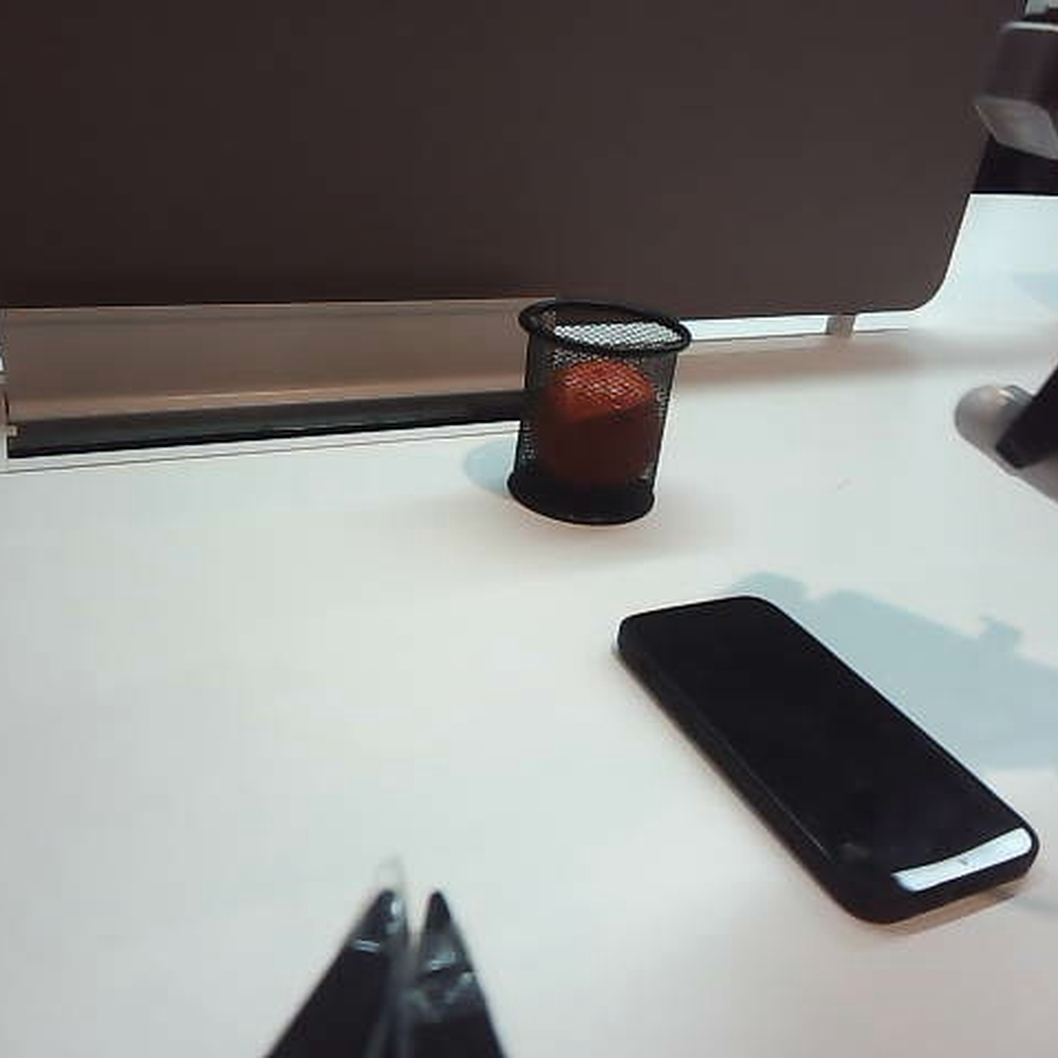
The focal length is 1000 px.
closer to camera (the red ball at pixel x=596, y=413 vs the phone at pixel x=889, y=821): The phone.
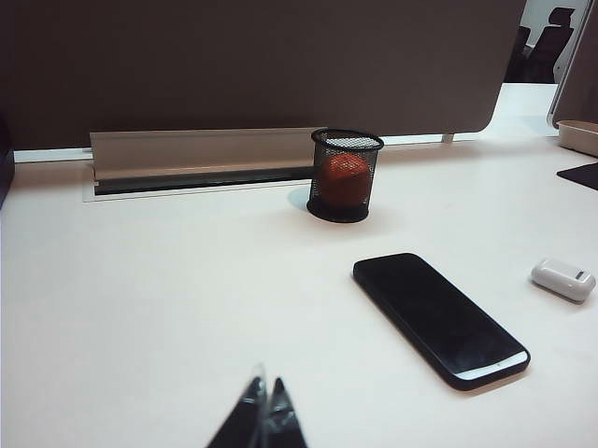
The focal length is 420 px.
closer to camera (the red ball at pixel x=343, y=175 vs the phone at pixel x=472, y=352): The phone.
